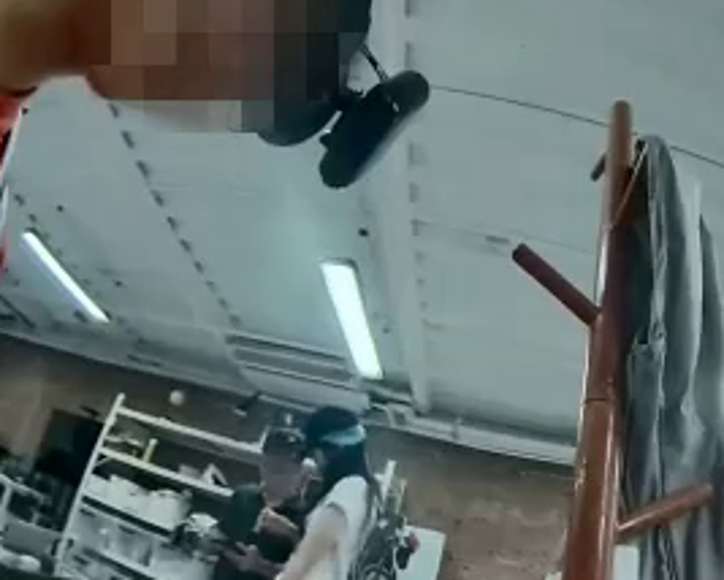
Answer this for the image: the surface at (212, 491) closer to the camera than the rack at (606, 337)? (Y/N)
N
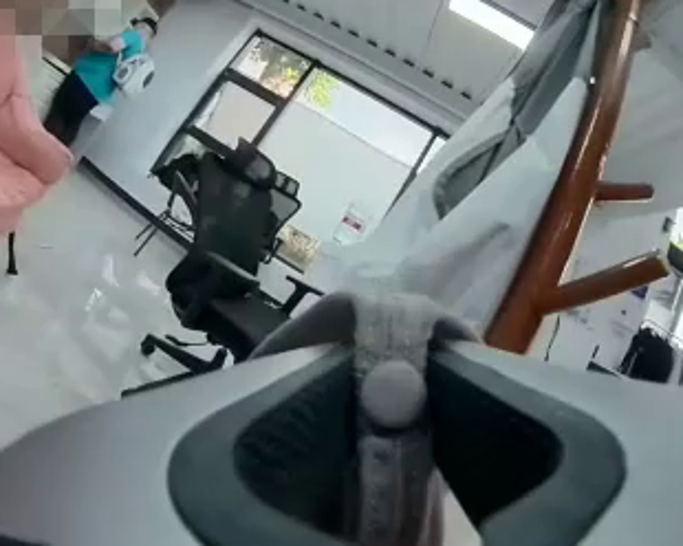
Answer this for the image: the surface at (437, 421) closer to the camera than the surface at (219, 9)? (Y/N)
Y
